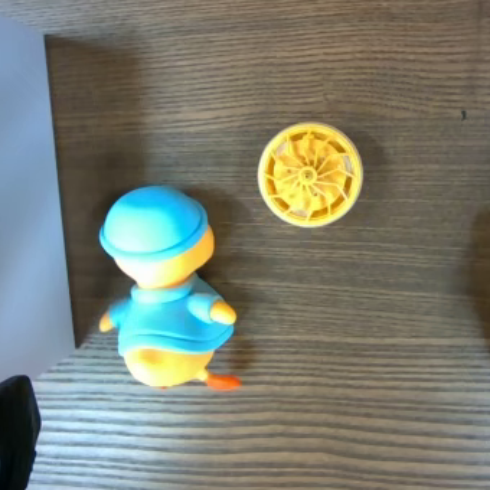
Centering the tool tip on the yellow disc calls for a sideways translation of 1.8 cm to the right.
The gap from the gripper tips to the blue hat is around 14.3 cm.
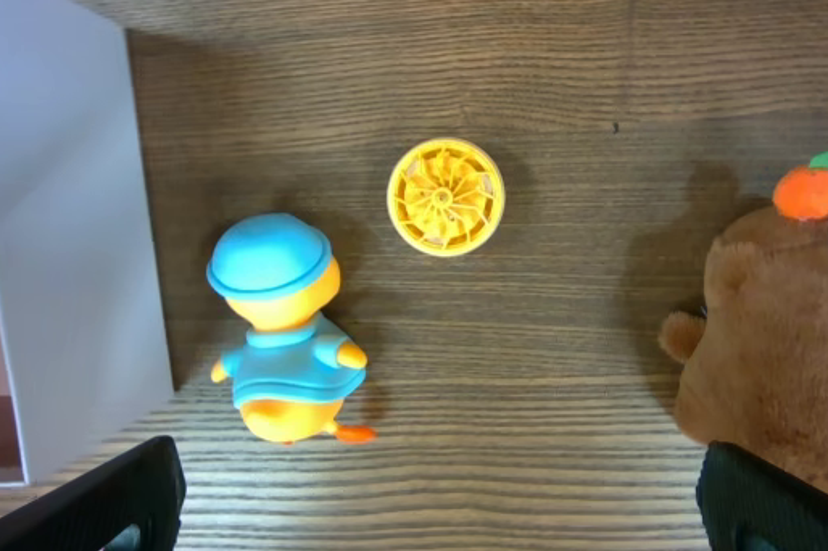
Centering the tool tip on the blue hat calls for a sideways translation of 7.2 cm to the left.
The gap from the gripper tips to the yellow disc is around 14.9 cm.
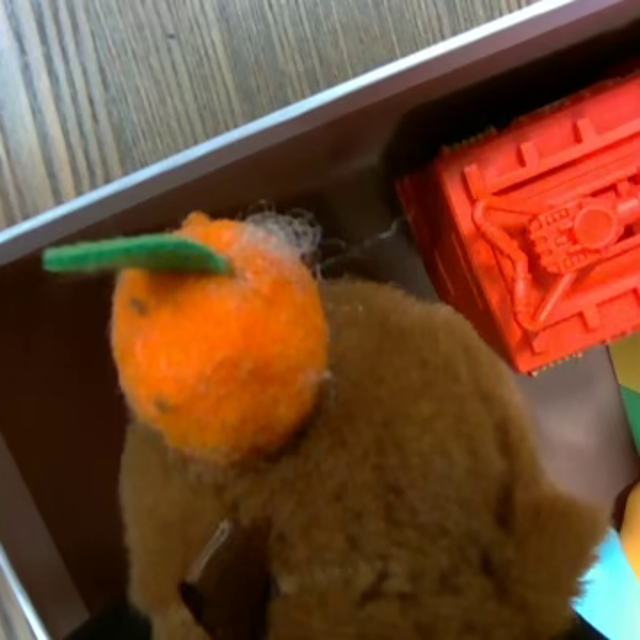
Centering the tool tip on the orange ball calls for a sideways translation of 1.4 cm to the left.
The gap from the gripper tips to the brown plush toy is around 2.5 cm.
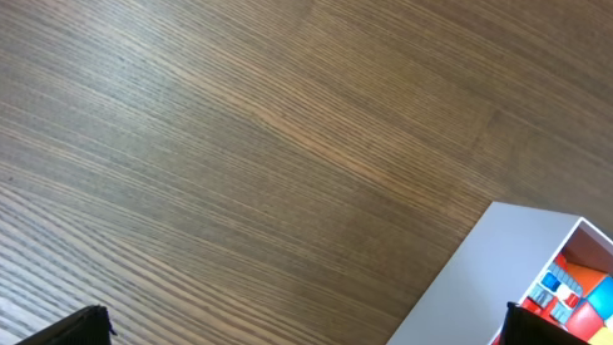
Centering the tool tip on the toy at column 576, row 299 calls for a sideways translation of 17.4 cm to the right.
